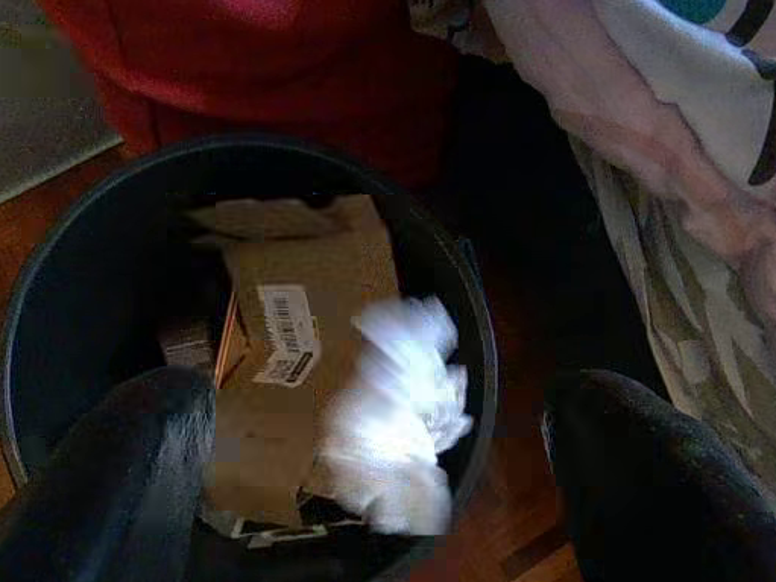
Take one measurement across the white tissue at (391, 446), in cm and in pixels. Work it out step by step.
Actual span ≈ 15.4 cm
Opposite edges: (372, 529), (427, 300)
Span in pixels = √((427 - 372)² + (529 - 300)²) = 236 px
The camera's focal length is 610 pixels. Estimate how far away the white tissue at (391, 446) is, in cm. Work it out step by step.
Depth = focal length × actual span / span in pixels = 610 × 15.4 / 236 = 39.8 cm
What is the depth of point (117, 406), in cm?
7.7
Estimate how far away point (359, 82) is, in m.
0.452
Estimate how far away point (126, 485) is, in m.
0.064
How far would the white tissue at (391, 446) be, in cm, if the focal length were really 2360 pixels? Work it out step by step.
Depth = focal length × actual span / span in pixels = 2360 × 15.4 / 236 = 154.0 cm
